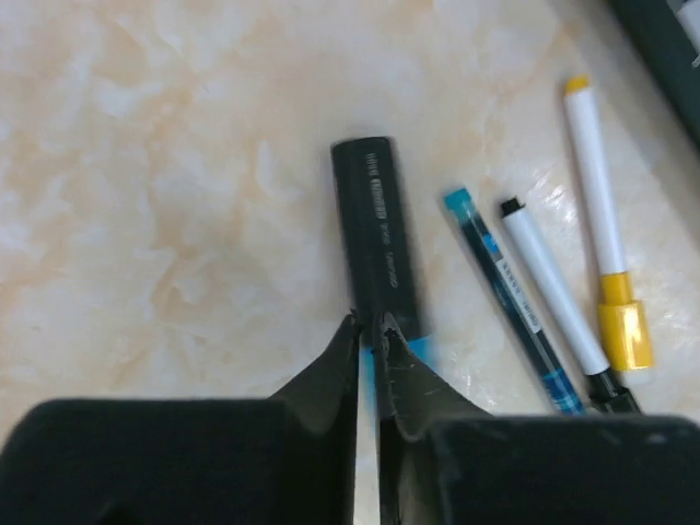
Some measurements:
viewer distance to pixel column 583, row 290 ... 6.9 inches
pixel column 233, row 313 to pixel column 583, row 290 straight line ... 5.3 inches
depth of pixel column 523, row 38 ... 6.8 inches
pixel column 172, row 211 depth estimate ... 7.4 inches
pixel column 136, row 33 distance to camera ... 7.3 inches
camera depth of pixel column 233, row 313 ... 7.5 inches
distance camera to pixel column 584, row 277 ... 6.9 inches
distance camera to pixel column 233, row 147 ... 7.3 inches
